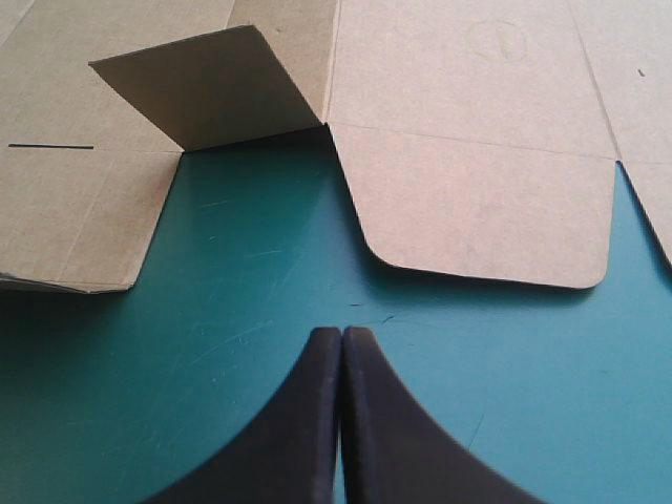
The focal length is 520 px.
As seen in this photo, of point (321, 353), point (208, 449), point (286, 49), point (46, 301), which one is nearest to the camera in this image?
point (321, 353)

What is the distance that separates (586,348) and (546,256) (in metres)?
0.051

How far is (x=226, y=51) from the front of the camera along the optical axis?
10.13 inches

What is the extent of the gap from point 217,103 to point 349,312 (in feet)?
0.457

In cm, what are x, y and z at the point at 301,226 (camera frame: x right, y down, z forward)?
(-1.9, -0.1, 30.5)

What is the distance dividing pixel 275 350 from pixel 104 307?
9.7cm

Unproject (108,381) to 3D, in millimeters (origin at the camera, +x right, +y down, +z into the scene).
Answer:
(-110, 75, 254)

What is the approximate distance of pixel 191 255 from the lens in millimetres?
296

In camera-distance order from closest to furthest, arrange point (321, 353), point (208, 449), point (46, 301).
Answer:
point (321, 353) → point (208, 449) → point (46, 301)

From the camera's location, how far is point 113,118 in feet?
1.216

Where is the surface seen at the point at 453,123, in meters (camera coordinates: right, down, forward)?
(0.078, -0.069, 0.345)

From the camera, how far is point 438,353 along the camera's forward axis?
0.254m

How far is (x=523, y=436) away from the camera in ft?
0.756

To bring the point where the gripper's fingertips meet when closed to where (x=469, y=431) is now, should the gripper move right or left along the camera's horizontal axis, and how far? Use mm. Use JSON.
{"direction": "right", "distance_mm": 59}

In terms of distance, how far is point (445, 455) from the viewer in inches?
2.81

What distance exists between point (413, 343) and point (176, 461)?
0.396 ft

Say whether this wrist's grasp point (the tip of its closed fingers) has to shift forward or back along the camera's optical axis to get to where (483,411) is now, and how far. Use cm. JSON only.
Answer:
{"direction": "forward", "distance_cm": 11.5}

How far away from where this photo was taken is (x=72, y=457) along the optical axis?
23.4 cm

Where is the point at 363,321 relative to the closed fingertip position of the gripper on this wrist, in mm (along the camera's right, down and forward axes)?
(13, 16, 144)

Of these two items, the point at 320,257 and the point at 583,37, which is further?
the point at 583,37

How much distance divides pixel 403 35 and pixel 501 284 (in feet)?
0.737

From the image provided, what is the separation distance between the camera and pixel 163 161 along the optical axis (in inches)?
13.48

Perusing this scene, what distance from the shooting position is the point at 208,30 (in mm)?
430

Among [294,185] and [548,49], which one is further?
[548,49]

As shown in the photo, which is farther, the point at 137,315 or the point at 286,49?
the point at 286,49

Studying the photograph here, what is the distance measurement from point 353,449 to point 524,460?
17.2 centimetres

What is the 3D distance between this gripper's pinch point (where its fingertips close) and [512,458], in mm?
144
